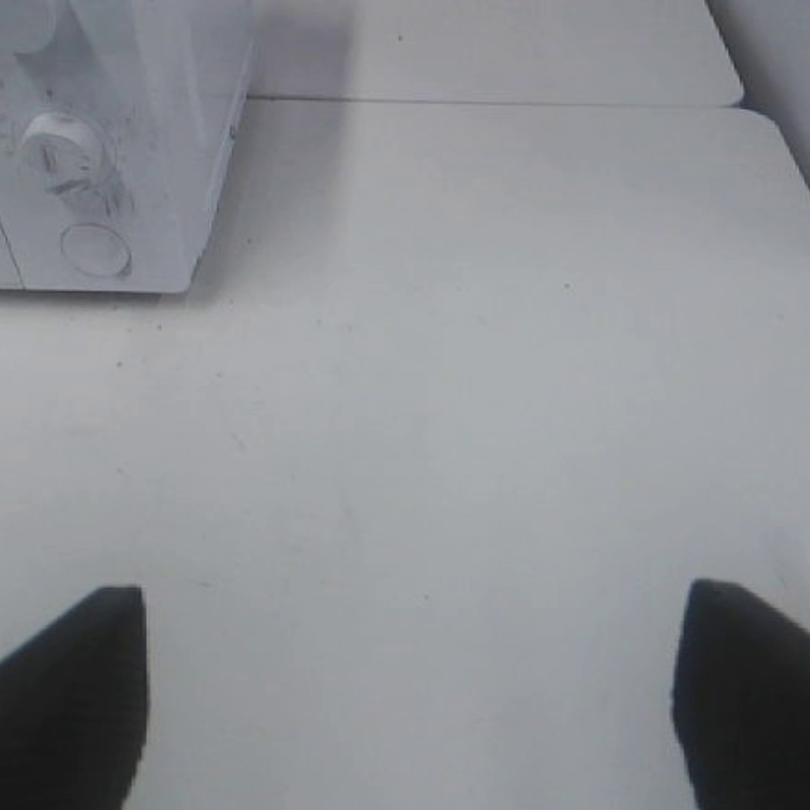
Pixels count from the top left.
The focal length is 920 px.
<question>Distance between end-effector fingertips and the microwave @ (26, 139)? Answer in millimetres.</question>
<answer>395</answer>
